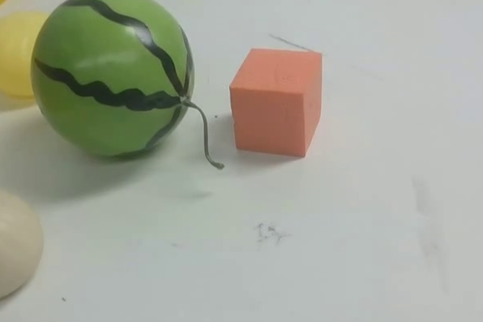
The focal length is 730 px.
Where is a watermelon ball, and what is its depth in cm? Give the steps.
Location: (112, 58)
Endpoints: (41, 110), (193, 68)
Size in pixels = √((193 - 41)² + (110 - 68)²) = 158 px
Real size ≈ 7.2 cm
Distance from the camera = focal length × real size / size in pixels = 730 × 7.2 / 158 = 33.3 cm
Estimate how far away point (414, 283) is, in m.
0.287
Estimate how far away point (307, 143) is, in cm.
35.1
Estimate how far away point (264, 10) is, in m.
0.447
